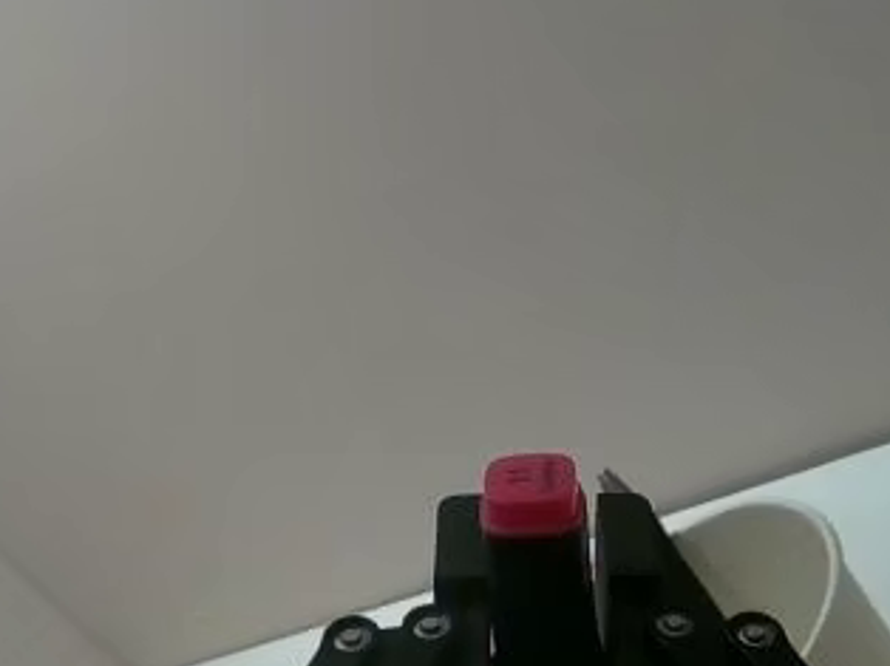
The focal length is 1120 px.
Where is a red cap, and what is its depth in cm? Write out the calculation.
Pixel: (534, 500)
Opposite edges: (483, 495), (582, 495)
Size in pixels = 582 - 483 = 99 px
Physical size: about 1.3 cm
Depth = focal length * physical size / size in pixels = 1120 * 1.3 / 99 = 14.7 cm
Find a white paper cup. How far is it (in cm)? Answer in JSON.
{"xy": [772, 559], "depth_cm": 30.7}
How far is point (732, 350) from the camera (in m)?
0.508
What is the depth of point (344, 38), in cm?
49.6
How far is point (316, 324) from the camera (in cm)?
61.7
